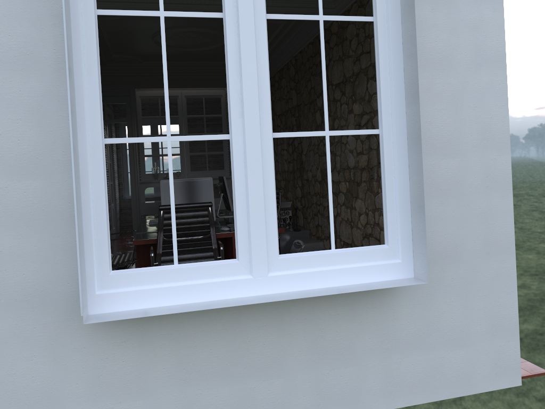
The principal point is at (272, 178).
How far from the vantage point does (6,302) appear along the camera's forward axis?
2005 millimetres

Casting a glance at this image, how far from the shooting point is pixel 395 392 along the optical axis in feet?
7.96

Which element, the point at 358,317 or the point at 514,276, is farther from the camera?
the point at 514,276

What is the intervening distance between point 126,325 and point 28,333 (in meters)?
0.41

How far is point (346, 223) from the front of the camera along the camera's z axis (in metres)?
4.88

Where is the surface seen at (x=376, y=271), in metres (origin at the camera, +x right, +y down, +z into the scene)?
(0.50, 0.45, 2.26)

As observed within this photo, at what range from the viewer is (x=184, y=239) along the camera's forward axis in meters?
3.72

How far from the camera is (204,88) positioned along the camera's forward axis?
8024 millimetres

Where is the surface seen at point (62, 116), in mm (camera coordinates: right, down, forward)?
(-917, -267, 2057)

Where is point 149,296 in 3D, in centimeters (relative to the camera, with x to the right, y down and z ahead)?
(-52, 51, 201)

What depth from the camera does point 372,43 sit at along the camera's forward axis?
161 inches

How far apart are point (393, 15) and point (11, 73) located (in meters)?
1.75

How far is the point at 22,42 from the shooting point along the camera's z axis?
202 centimetres

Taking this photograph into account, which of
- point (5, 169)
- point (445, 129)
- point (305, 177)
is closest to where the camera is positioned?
point (5, 169)

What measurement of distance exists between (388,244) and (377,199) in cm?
191

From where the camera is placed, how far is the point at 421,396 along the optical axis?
2.46 meters

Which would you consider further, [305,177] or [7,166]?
[305,177]

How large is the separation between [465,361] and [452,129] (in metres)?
1.24

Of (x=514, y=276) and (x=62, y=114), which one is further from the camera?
(x=514, y=276)

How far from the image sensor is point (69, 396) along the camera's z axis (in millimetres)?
2064

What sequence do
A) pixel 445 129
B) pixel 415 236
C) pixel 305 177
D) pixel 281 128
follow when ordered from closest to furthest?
pixel 415 236, pixel 445 129, pixel 305 177, pixel 281 128

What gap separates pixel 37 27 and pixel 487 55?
2.24 metres

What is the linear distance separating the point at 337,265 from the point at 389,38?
1117 millimetres
